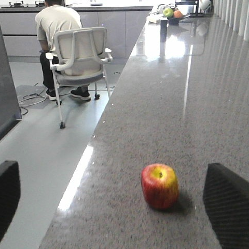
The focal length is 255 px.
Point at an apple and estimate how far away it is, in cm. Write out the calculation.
Position in the image: (159, 185)
Opposite edges: (156, 163), (164, 209)
Size in the image = √((164 − 156)² + (209 − 163)²) = 47 px
Physical size ≈ 8.1 cm
Depth = focal length × physical size / size in the image = 255 × 8.1 / 47 = 43.9 cm
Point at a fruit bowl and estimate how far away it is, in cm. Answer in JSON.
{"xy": [173, 12], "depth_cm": 217.9}
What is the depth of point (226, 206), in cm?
10.0
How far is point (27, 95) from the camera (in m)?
3.23
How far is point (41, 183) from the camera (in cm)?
179.3
